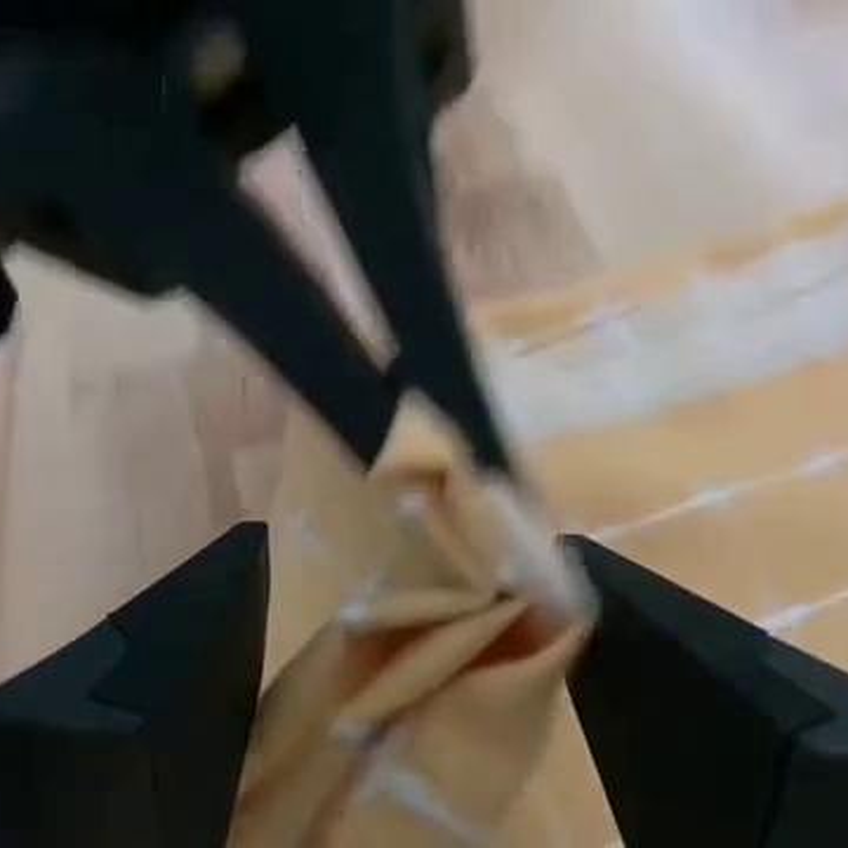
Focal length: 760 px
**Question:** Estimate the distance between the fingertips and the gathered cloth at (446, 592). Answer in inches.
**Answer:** 0.7 inches

